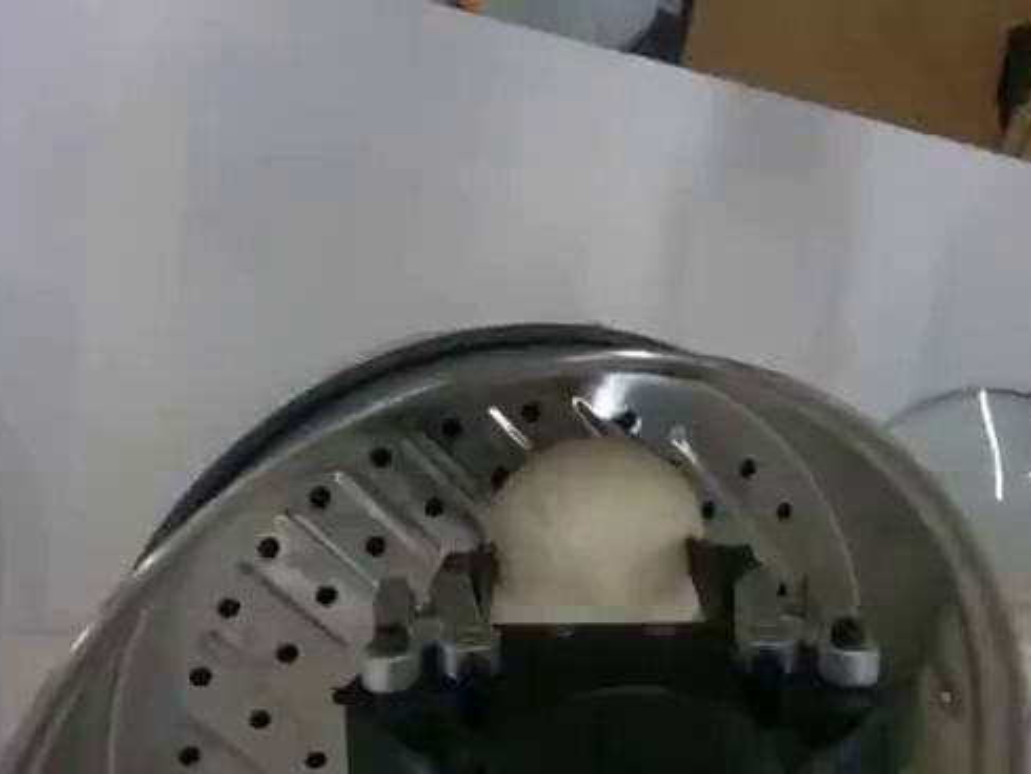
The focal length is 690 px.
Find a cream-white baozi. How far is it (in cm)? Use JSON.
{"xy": [590, 526], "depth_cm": 19.7}
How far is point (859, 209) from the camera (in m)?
0.430
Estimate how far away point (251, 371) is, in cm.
34.7
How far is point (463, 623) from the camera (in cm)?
13.6
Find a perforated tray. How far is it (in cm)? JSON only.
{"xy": [308, 571], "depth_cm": 22.4}
